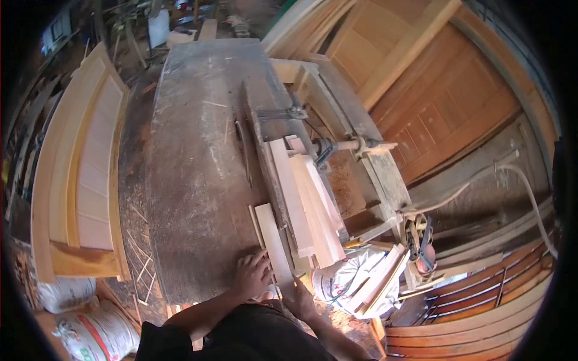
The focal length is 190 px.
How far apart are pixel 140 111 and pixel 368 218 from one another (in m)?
2.475

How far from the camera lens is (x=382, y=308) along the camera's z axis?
734 millimetres

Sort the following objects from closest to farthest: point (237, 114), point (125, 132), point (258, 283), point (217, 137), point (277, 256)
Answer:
1. point (258, 283)
2. point (277, 256)
3. point (217, 137)
4. point (237, 114)
5. point (125, 132)

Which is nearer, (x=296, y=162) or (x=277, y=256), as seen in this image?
(x=277, y=256)

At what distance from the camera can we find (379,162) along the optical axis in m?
1.094

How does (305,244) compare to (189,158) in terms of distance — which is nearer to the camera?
(305,244)

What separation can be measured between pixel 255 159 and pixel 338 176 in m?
1.357

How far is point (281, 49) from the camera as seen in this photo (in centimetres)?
183.7

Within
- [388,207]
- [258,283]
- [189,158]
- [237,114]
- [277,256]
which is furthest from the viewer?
[388,207]

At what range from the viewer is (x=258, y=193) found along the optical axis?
637 millimetres

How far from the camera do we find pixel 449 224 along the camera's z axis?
4.382 feet

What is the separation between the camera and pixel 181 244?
48.8 centimetres

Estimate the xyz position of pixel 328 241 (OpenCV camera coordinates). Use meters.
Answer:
(0.141, 0.185, 0.562)

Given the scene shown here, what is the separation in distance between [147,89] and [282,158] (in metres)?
2.433

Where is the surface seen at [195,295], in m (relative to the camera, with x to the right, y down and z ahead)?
(-0.268, 0.337, 0.436)

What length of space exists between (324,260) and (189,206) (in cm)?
46.8

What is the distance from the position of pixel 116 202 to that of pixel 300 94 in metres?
1.861

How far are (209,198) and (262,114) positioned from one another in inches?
17.62

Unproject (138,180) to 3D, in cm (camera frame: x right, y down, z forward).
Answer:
(-136.3, -3.2, 132.7)

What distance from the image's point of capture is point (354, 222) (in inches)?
38.08

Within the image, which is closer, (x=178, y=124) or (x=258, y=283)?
(x=258, y=283)

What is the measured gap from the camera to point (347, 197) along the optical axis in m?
1.789

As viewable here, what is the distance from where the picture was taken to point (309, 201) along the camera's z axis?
599 millimetres
